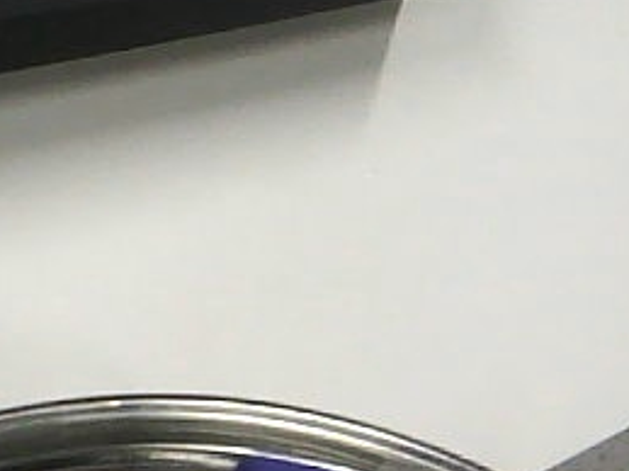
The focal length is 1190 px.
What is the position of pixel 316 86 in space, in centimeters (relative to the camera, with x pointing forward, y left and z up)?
(50.5, -0.1, 6.2)

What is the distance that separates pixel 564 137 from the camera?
2.023 feet

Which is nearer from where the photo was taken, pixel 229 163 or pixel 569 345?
pixel 229 163

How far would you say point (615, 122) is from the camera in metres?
0.642

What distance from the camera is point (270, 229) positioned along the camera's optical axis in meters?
0.507

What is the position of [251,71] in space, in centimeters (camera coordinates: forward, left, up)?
(48.0, 2.5, 6.5)

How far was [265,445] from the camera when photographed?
0.199 metres

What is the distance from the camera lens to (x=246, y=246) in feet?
1.641

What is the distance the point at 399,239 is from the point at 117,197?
158mm

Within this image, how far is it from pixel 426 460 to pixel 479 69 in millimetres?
382

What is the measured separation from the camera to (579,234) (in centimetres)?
64.8

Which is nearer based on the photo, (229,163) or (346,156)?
(229,163)

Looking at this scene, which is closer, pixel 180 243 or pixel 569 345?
pixel 180 243

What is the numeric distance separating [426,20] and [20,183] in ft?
0.674

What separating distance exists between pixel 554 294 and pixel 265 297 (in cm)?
20.1

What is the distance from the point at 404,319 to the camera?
576 mm

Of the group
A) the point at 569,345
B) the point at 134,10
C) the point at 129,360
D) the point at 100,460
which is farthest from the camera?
the point at 569,345

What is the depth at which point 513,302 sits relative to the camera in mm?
627

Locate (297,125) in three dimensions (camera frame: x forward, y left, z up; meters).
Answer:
(0.503, 0.007, 0.046)

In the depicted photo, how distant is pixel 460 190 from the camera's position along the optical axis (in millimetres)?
578

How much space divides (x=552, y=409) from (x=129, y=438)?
0.517 meters

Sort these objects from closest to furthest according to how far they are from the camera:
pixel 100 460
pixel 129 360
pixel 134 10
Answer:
pixel 100 460 < pixel 134 10 < pixel 129 360

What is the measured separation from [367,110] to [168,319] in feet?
0.422
